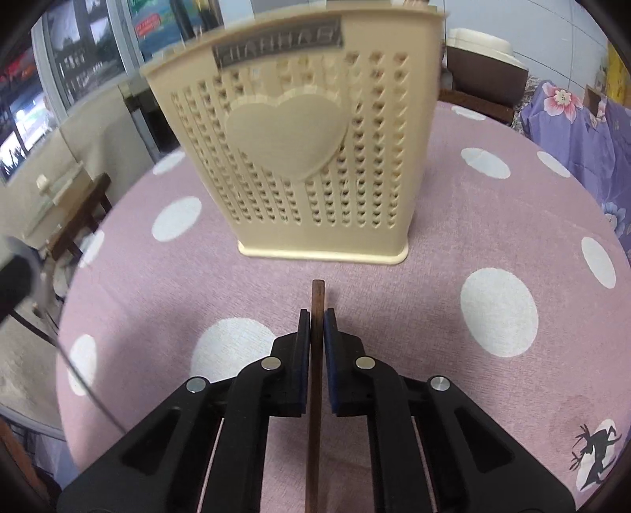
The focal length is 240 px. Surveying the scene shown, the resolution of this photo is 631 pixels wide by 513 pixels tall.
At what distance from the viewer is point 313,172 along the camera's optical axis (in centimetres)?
11.6

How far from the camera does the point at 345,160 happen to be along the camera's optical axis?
0.361 ft

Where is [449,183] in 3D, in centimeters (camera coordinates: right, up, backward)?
(13.6, 7.3, -21.3)

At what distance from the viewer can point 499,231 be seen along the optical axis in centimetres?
16.7

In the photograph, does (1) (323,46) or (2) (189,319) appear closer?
(1) (323,46)

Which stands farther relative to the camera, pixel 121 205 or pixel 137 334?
pixel 121 205

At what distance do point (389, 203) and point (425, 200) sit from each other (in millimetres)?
100

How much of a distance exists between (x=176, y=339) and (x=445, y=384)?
0.172 meters

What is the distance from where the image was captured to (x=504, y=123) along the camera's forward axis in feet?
1.390

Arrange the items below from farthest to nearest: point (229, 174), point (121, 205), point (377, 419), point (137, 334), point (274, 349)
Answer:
1. point (121, 205)
2. point (137, 334)
3. point (229, 174)
4. point (274, 349)
5. point (377, 419)

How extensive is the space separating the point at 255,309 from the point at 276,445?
91 millimetres

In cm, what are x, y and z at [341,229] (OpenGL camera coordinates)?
(1.6, 1.5, -14.9)

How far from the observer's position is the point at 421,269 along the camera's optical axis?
160mm

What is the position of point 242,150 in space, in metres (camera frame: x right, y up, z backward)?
(-0.037, 0.052, -0.110)

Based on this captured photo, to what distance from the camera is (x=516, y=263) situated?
147mm

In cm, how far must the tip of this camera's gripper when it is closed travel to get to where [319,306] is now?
0.9

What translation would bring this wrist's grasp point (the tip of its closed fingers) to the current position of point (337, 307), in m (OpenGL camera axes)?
(0.012, 0.003, -0.024)

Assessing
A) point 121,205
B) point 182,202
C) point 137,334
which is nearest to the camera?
point 137,334

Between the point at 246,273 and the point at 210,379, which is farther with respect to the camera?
the point at 246,273

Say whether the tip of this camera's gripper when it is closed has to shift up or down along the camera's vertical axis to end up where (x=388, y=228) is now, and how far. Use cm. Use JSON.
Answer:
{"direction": "up", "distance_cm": 5.2}

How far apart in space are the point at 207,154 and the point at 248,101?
4.2cm

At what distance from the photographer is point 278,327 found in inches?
5.88

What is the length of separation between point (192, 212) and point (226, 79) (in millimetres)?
194

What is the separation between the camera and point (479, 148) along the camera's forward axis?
25.3 cm

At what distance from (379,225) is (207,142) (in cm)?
10.8

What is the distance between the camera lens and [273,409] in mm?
66

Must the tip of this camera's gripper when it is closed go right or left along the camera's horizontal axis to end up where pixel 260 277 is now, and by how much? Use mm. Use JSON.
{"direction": "left", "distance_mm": 42}
